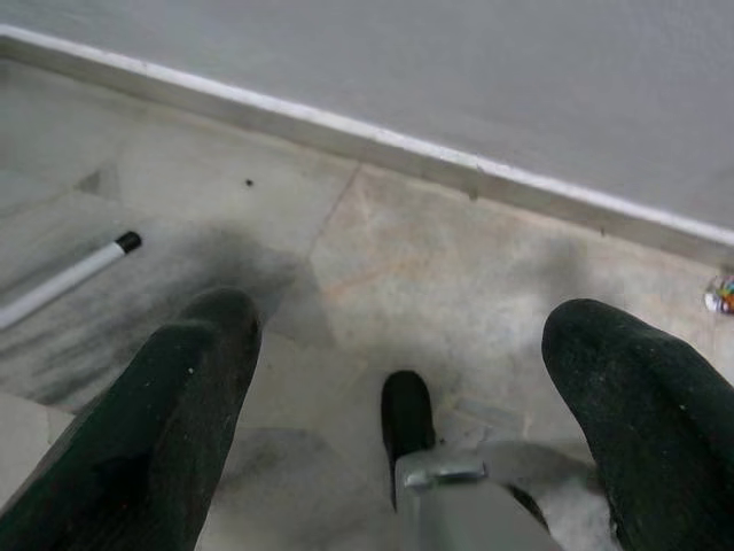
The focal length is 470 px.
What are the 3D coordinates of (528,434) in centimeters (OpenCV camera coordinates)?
(21.5, 22.4, 64.9)

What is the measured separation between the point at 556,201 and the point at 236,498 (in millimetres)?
605

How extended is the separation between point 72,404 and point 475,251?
632 millimetres

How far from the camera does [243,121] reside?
720mm

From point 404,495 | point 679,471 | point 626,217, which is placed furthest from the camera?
point 626,217

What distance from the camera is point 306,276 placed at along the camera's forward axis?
0.695 m

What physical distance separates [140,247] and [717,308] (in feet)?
2.849

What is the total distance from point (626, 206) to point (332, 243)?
1.344 ft

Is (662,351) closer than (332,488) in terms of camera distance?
Yes

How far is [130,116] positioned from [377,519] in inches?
29.84

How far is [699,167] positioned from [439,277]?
0.339m

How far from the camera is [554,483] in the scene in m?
0.637

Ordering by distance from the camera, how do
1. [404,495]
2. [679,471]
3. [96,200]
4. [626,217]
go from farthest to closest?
1. [96,200]
2. [626,217]
3. [404,495]
4. [679,471]

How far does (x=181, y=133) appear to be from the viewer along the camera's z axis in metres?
0.760

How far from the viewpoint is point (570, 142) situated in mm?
523

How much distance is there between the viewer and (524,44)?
409 mm

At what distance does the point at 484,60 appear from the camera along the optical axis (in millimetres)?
442

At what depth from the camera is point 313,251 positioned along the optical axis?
2.298 feet

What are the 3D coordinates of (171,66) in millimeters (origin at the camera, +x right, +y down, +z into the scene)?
(-298, -305, 674)

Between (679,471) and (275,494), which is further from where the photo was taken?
(275,494)

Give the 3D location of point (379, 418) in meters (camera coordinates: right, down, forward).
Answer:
(0.006, 0.204, 0.656)

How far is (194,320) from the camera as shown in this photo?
7.9 cm

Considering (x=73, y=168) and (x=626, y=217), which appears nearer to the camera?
(x=626, y=217)
